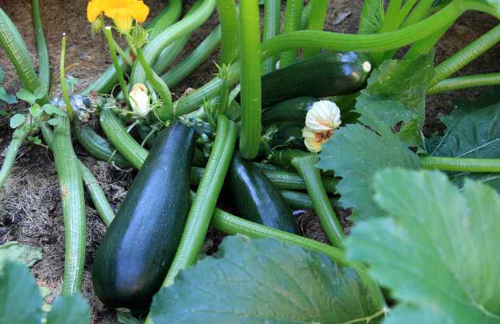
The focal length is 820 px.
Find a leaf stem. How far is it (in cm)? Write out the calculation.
Location: (205, 200)
Opposite edges: (169, 285), (232, 121)
Size in the image = √((232 - 169)² + (285 - 121)²) = 176 px
True size ≈ 20.5 cm
Distance = focal length · true size / size in the image = 820 · 20.5 / 176 = 95.5 cm
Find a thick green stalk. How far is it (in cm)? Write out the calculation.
Location: (70, 206)
Opposite edges: (63, 117), (76, 291)
Size in the image = √((76 - 63)² + (291 - 117)²) = 174 px
True size ≈ 21.1 cm
Distance = focal length · true size / size in the image = 820 · 21.1 / 174 = 99.4 cm
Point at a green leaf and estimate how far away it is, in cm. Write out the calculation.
Location: (363, 165)
Opposite edges: (351, 217), (380, 125)
Size in the image = √((380 - 351)² + (217 - 125)²) = 96 px
True size ≈ 10.4 cm
Distance = focal length · true size / size in the image = 820 · 10.4 / 96 = 88.8 cm
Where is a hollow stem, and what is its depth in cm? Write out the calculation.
Location: (117, 64)
Opposite edges: (106, 26), (129, 107)
Size in the image = √((129 - 106)² + (107 - 26)²) = 84 px
True size ≈ 10.3 cm
Distance = focal length · true size / size in the image = 820 · 10.3 / 84 = 100.5 cm
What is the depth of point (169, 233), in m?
0.934
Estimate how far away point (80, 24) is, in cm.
127.6
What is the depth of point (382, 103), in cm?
99.6
